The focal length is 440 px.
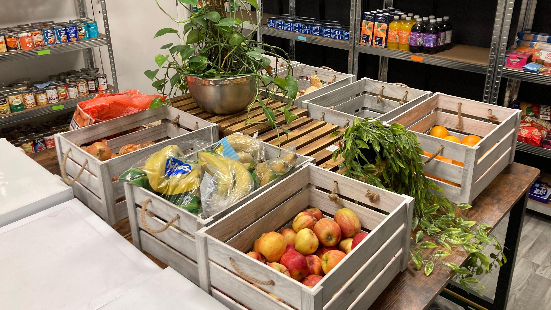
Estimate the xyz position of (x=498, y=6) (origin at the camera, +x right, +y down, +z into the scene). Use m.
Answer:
(1.23, -0.81, 2.43)

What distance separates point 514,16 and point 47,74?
11.2 feet

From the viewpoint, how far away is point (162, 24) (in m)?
4.25

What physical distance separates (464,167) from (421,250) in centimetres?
33

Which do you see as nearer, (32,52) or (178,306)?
(178,306)

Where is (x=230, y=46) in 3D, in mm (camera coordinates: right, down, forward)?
(-169, -410, 1669)

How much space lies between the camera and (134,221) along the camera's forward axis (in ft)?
4.08

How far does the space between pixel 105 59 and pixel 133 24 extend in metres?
0.46

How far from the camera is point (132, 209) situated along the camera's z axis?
48.3 inches

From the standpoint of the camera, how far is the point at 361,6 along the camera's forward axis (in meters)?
3.20

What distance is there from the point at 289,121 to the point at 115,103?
0.65 meters

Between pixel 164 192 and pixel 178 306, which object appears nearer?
pixel 178 306

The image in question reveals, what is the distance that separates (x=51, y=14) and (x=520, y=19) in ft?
11.0

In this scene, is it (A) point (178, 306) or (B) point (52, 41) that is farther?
(B) point (52, 41)

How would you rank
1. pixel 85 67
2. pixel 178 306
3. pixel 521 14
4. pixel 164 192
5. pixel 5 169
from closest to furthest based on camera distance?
1. pixel 178 306
2. pixel 164 192
3. pixel 5 169
4. pixel 521 14
5. pixel 85 67

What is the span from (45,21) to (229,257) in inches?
129

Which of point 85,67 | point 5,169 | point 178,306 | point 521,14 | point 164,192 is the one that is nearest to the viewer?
point 178,306

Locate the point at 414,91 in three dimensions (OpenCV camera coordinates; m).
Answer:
(0.60, -0.28, 1.92)

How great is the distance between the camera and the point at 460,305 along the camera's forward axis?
1.80 meters

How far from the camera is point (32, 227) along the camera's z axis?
48.0 inches

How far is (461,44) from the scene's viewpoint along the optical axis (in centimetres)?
312

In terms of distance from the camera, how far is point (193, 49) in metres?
1.64

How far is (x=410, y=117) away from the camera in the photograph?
1.67 metres
